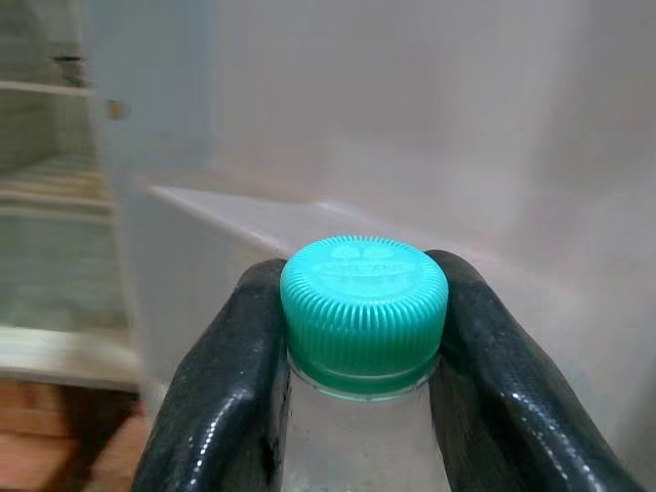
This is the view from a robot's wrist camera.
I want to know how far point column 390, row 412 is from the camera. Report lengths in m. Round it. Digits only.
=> 0.07
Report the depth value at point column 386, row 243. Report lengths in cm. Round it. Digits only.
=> 9
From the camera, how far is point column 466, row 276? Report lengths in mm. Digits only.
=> 77
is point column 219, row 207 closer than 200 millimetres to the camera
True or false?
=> false
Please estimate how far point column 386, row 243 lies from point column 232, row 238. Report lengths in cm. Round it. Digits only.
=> 19
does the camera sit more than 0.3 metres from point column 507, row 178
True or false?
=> false
